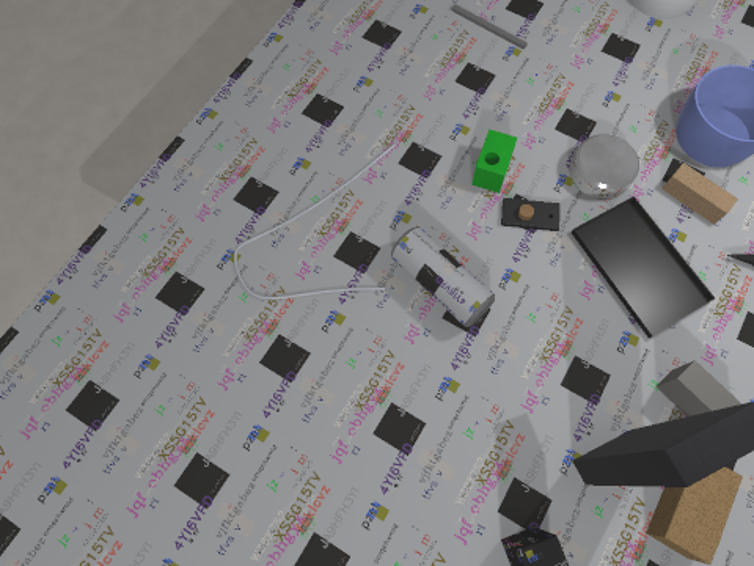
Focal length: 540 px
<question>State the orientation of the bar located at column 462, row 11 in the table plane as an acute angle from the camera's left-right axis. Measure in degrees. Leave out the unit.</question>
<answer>37</answer>
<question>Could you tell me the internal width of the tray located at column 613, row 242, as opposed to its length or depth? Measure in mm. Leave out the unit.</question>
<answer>95</answer>
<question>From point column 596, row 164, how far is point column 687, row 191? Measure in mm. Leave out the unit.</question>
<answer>124</answer>
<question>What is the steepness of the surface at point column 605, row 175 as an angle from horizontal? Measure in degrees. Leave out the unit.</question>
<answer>1</answer>
